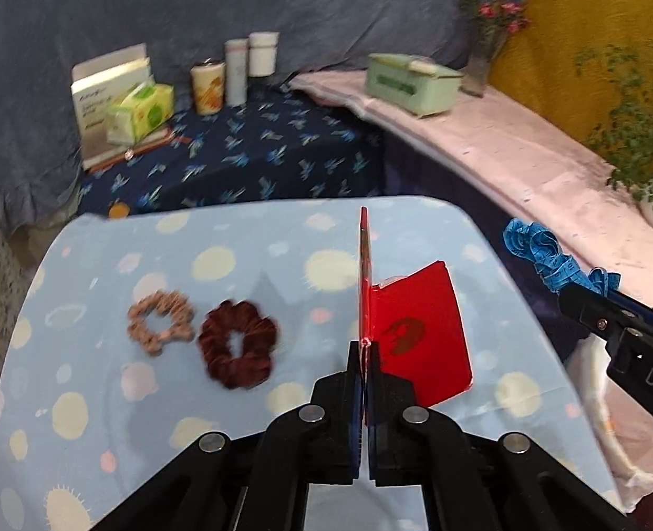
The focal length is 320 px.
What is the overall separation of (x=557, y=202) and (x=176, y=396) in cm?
61.9

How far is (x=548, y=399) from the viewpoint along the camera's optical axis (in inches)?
9.97

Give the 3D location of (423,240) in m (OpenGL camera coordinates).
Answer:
(0.128, 0.033, -0.411)

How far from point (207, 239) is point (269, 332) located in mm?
165

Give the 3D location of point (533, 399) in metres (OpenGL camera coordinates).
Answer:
(0.204, -0.137, -0.254)

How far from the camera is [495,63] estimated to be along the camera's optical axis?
915mm

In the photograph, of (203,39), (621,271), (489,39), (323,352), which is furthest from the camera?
(489,39)

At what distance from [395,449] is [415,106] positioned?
0.69m

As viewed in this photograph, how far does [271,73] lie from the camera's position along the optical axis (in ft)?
2.68

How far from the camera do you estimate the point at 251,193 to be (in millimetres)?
634

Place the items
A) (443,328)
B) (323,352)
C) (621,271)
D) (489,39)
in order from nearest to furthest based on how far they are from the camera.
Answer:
(443,328) → (323,352) → (621,271) → (489,39)

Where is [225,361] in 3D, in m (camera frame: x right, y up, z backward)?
(-0.087, -0.081, -0.256)

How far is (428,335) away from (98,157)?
2.351 ft

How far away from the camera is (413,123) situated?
59.4 cm

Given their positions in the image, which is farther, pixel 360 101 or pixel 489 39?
pixel 489 39

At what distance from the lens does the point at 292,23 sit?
724mm

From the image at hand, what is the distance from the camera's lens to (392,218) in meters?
0.44

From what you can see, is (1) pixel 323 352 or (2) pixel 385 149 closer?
(1) pixel 323 352

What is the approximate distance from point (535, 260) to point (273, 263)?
27.7 cm

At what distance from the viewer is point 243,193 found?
0.62 meters

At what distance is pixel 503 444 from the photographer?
0.06 m

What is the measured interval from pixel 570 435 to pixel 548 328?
48.3cm

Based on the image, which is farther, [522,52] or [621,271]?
[522,52]
